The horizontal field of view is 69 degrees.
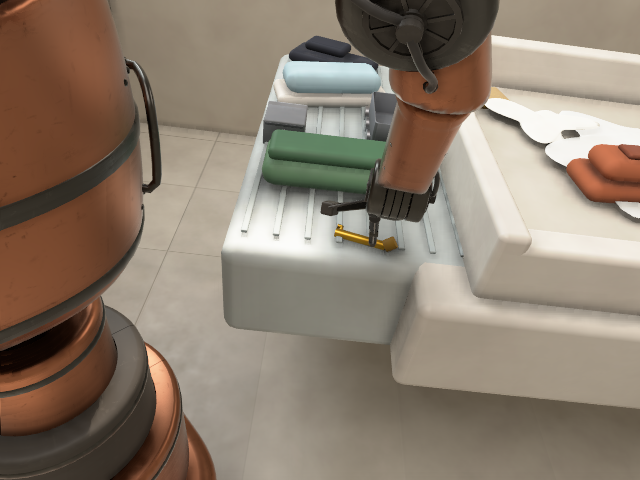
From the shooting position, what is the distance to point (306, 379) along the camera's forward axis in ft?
4.931

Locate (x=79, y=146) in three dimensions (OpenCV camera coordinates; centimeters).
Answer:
(-21.0, -8.2, 40.3)

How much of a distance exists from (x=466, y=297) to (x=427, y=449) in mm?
828

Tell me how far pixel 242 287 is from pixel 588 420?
4.340 feet

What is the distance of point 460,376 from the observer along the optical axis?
820mm

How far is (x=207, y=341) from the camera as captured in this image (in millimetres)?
1570

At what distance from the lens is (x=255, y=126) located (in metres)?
2.590

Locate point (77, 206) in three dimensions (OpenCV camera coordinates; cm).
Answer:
(-22.3, -3.1, 42.6)

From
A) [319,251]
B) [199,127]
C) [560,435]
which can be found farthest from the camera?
[199,127]

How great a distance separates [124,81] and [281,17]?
6.463ft

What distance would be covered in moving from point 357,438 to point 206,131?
74.25 inches

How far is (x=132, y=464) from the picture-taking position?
78.5 cm

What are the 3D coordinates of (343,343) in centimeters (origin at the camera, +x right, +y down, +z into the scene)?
(8.3, 36.4, 162.6)

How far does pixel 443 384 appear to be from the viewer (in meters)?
0.840

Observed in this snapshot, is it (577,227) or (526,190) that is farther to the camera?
(526,190)

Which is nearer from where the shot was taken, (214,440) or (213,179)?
(214,440)

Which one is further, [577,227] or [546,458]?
[546,458]

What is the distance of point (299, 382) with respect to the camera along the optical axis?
149.2 centimetres

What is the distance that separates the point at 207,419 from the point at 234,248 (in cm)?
80.9

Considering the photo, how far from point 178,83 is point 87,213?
2224 mm

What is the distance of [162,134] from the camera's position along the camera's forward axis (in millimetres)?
2540

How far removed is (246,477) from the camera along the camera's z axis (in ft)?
4.127

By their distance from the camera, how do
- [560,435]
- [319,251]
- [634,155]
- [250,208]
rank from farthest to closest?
1. [560,435]
2. [634,155]
3. [250,208]
4. [319,251]
